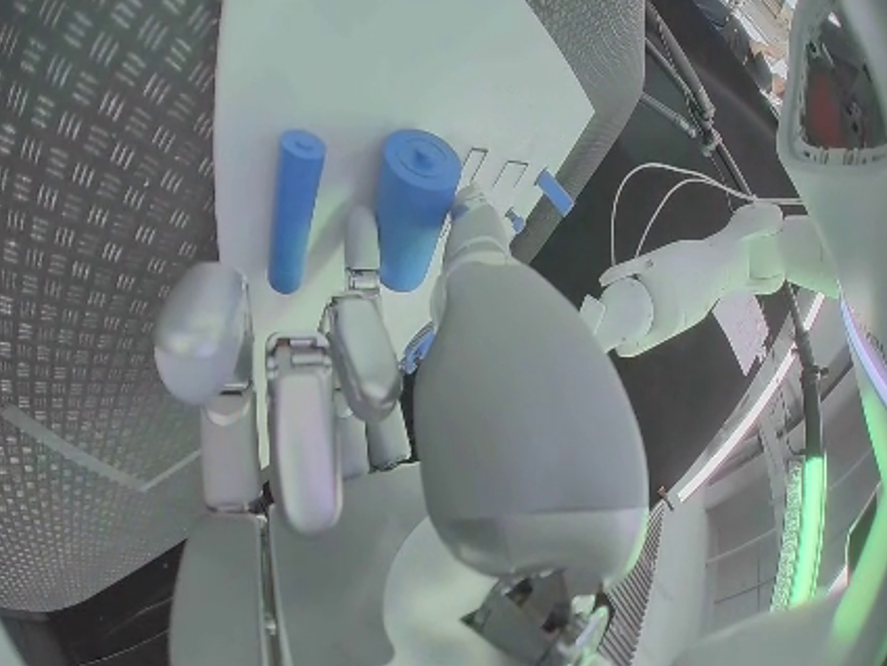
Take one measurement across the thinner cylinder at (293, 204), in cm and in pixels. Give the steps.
True size ≈ 4.9 cm
Edge pixels: (279, 290), (305, 132)
Size in pixels = √((305 - 279)² + (290 - 132)²) = 160 px
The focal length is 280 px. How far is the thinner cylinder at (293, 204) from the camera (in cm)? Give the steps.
Depth = focal length · true size / size in pixels = 280 · 4.9 / 160 = 8.6 cm
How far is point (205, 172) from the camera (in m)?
0.071
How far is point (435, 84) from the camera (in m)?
0.106
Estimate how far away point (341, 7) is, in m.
0.062
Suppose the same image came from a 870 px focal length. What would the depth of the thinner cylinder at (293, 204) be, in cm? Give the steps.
Depth = focal length · true size / size in pixels = 870 · 4.9 / 160 = 26.6 cm
